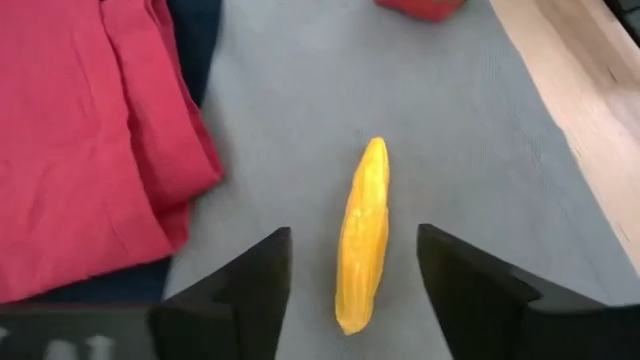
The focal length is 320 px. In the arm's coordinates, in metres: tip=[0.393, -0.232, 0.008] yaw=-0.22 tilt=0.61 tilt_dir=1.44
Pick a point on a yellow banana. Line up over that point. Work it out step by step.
Yellow banana: at (365, 224)
Spot straight below the gripper: (353, 240)
Error right in the picture ~ 0.005 m
Error up in the picture ~ 0.006 m
Picture right, in the arm's axes = (cos(yaw), sin(yaw)) = (cos(-0.22), sin(-0.22)) = (0.976, -0.218)
Picture up, in the arm's axes = (-sin(yaw), cos(yaw)) = (0.218, 0.976)
Move = error right * picture right + error up * picture up = 0.005 * (0.976, -0.218) + 0.006 * (0.218, 0.976) = (0.006, 0.005) m
Target = tip + move = (0.393, -0.232) + (0.006, 0.005) = (0.399, -0.227) m
Distance to move = sqrt(0.006**2 + 0.005**2) = 0.008 m
Lined up before the move (within 0.02 m)? 0.008 < 0.02, so yes
